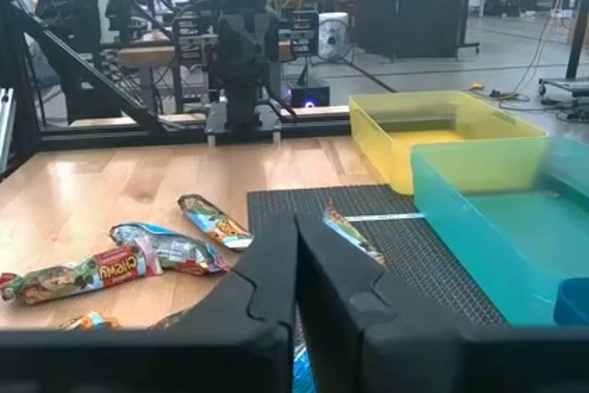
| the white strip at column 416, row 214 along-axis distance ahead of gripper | 34.9cm. |
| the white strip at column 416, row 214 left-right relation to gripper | Right. |
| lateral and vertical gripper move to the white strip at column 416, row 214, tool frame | 16.3cm right and 17.7cm down. |
